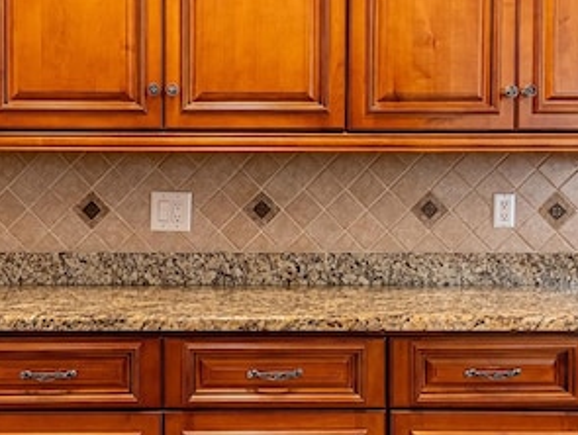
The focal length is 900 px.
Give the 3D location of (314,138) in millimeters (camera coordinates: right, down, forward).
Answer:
(59, -195, 2253)

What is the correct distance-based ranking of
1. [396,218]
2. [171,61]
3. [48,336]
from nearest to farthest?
[48,336] → [171,61] → [396,218]

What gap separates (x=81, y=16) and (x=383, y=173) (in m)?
0.96

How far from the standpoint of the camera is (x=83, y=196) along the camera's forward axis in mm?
2510

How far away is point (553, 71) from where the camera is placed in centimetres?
232

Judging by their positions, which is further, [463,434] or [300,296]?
[300,296]

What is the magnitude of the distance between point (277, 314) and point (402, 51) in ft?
2.55

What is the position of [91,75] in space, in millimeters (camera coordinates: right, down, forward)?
(-485, -348, 2173)

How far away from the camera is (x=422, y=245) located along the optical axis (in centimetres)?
262

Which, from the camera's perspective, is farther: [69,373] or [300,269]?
[300,269]

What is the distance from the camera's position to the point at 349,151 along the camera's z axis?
89.7 inches

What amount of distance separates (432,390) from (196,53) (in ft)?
3.18

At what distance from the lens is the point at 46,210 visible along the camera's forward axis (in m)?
2.49

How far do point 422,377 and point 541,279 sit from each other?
86 cm

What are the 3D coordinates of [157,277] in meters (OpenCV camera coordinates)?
(-0.37, 0.17, 2.51)

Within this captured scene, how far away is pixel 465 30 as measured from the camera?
7.51ft

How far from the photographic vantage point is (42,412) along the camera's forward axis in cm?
182

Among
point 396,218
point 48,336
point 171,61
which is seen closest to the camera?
point 48,336

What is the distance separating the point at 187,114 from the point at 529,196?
1.06 m

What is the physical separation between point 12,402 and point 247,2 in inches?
43.4

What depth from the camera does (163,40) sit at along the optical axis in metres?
2.19

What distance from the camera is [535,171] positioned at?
268 cm

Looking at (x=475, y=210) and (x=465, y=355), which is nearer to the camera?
(x=465, y=355)
